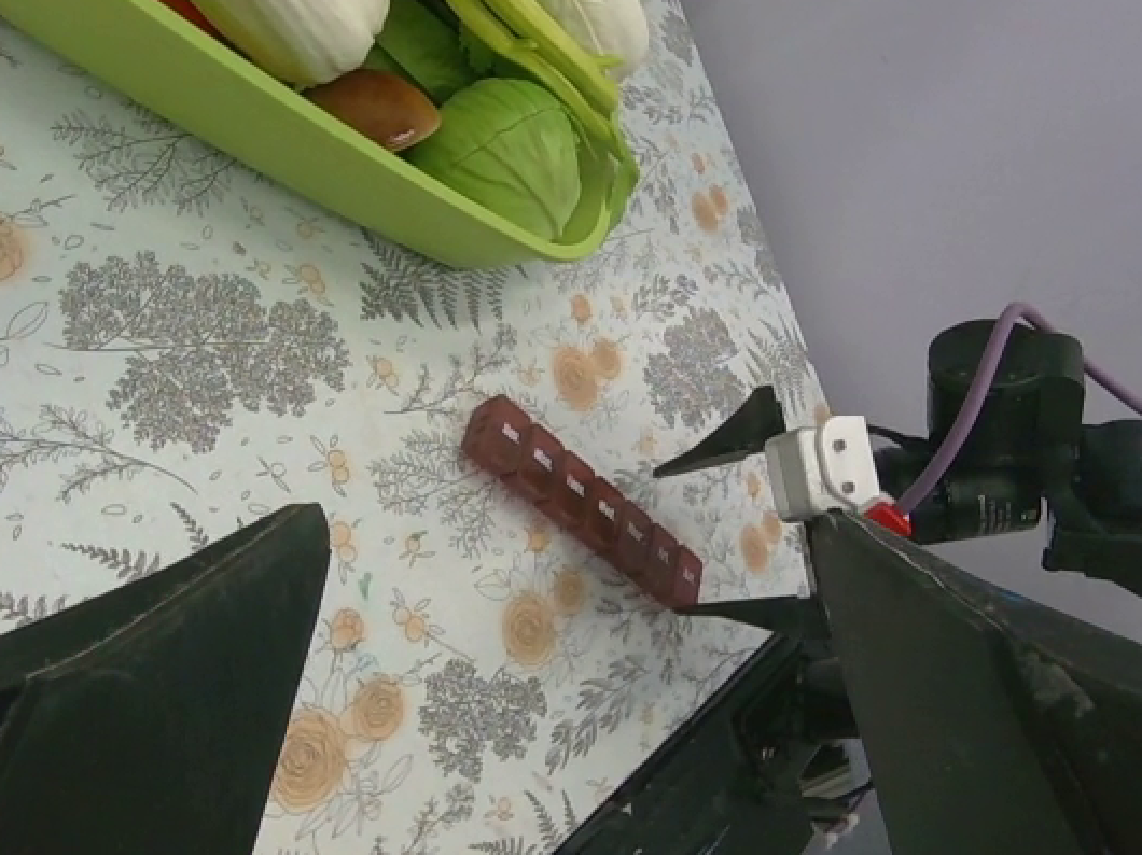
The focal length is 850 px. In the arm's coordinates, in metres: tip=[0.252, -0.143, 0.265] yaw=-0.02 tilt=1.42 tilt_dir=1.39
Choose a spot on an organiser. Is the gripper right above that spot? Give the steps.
Organiser: at (580, 500)
Where the gripper would land: (66, 684)
Error right in the picture ≈ 0.237 m
Error up in the picture ≈ 0.135 m
Picture right, in the arm's axes = (cos(yaw), sin(yaw)) = (cos(-0.02), sin(-0.02)) = (1.000, -0.020)
Picture up, in the arm's axes = (-sin(yaw), cos(yaw)) = (0.020, 1.000)
Move = error right × picture right + error up × picture up = 0.237 × (1.000, -0.020) + 0.135 × (0.020, 1.000) = (0.240, 0.130) m
Target = tip + move = (0.252, -0.143) + (0.240, 0.130) = (0.492, -0.013) m
Distance to move = √(0.240² + 0.130²) = 0.273 m
Lined up (within 0.02 m)? 0.273 ≥ 0.02, so no
